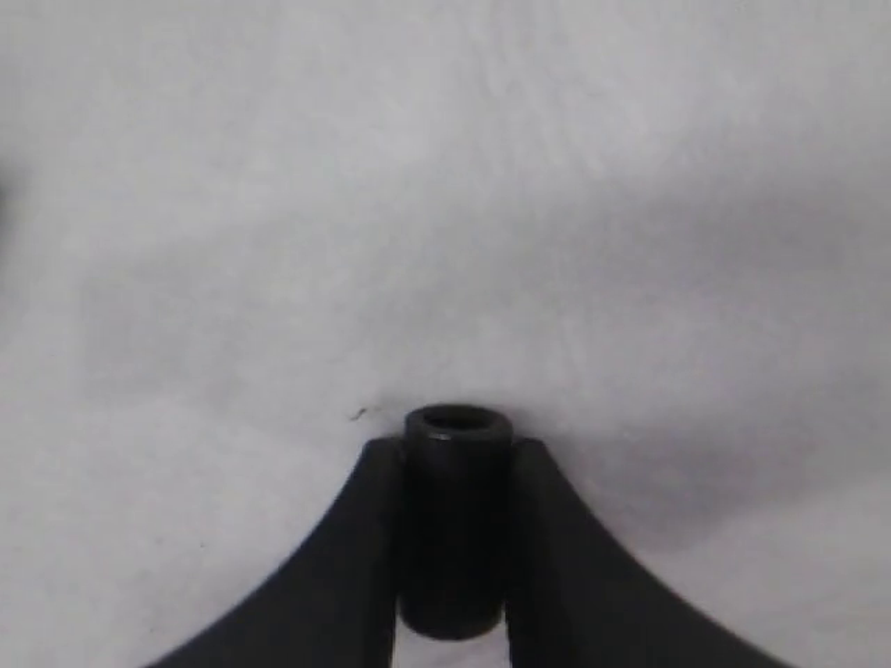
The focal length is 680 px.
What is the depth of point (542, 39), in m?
0.118
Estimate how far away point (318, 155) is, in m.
0.121
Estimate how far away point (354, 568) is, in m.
0.076
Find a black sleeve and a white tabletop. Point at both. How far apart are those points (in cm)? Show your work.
Black sleeve: at (455, 537), depth: about 10.7 cm
White tabletop: at (447, 195), depth: about 12.1 cm
Difference in the image plane: about 5.6 cm
Depth difference = 12.1 - 10.7 = 1.4 cm
Total distance = sqrt(difference in the image plane^2 + depth difference^2) = sqrt(5.6^2 + 1.4^2) = 5.8 cm
